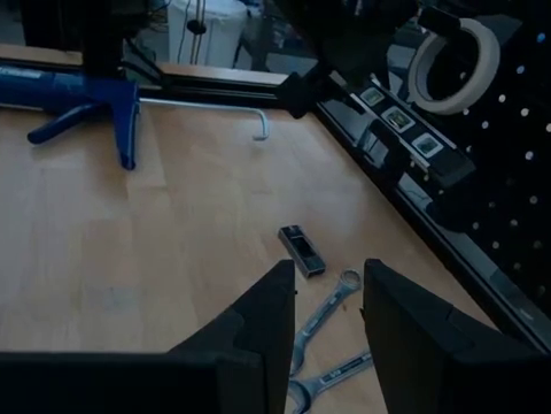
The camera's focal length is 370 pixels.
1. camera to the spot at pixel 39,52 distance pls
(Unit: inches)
Measured from the camera, the spot at pixel 39,52 is 25.1 inches away.
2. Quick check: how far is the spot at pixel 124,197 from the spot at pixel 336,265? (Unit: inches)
A string stretched from the spot at pixel 124,197 to the spot at pixel 336,265 would measure 9.6 inches.
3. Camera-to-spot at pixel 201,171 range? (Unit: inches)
The distance from the camera to the spot at pixel 201,171 is 19.1 inches.
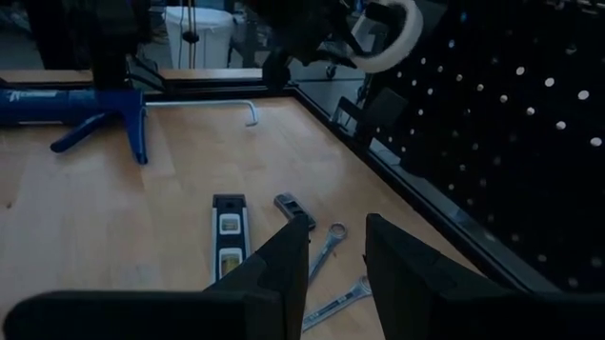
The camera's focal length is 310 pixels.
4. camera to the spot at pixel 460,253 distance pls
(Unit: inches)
Measured from the camera, the spot at pixel 460,253 is 15.8 inches away.
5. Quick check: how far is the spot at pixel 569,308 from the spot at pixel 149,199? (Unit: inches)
A string stretched from the spot at pixel 569,308 to the spot at pixel 149,199 would measure 16.4 inches.
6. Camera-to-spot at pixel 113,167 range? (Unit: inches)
The distance from the camera to the spot at pixel 113,167 is 16.7 inches.
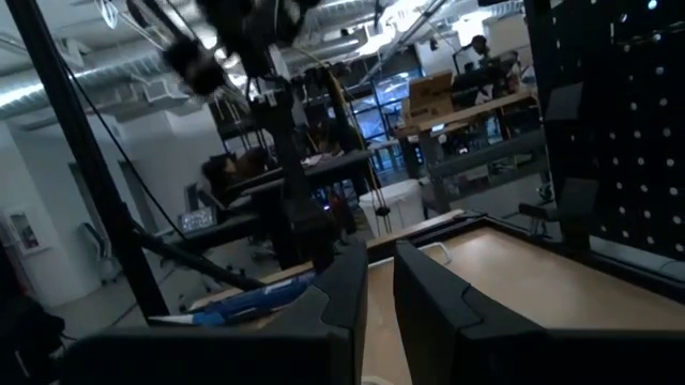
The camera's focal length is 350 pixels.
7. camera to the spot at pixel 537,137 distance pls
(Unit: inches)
Measured from the camera, the spot at pixel 537,137 is 97.1 inches away.
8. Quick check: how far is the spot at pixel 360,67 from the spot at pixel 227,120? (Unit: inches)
A string stretched from the spot at pixel 360,67 to the spot at pixel 227,120 would measure 81.8 inches.
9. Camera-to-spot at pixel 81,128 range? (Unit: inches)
The distance from the camera to the spot at pixel 81,128 is 25.2 inches.
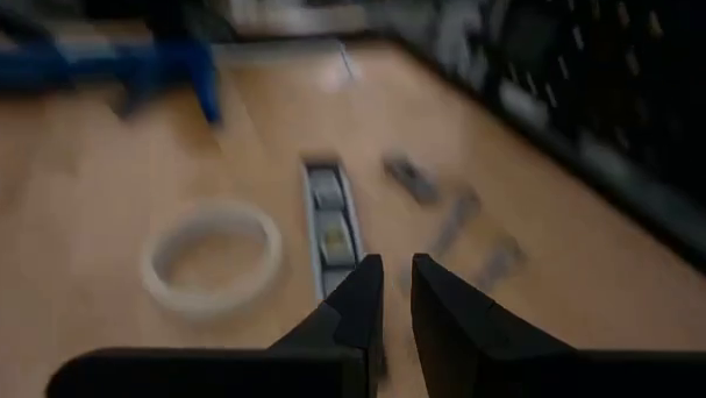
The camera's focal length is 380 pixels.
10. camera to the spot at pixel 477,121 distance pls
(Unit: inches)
Measured from the camera, the spot at pixel 477,121 is 19.3 inches away.
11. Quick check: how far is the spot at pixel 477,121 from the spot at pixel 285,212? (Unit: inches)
A string stretched from the spot at pixel 477,121 to the spot at pixel 285,212 would measure 11.4 inches.
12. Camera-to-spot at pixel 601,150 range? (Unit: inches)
The distance from the camera to the spot at pixel 601,150 is 15.6 inches.
